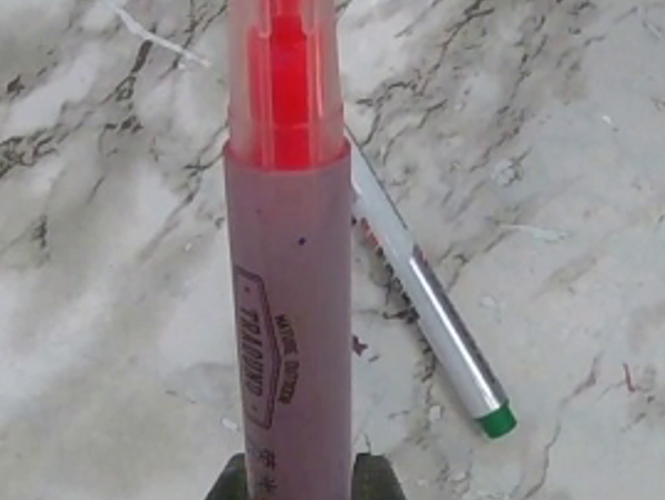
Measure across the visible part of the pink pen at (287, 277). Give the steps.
True size ≈ 1.0 cm
Endpoints: (233, 277), (349, 277)
Apparent size = 349 − 233 = 116 px
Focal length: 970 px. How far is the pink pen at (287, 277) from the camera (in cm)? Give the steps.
Distance from the camera = focal length × true size / apparent size = 970 × 1.0 / 116 = 8.4 cm
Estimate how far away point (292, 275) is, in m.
0.086
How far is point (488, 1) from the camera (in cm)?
25.7
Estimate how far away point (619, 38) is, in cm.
26.4
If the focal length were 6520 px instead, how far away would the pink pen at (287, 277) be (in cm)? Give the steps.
Distance from the camera = focal length × true size / apparent size = 6520 × 1.0 / 116 = 56.2 cm
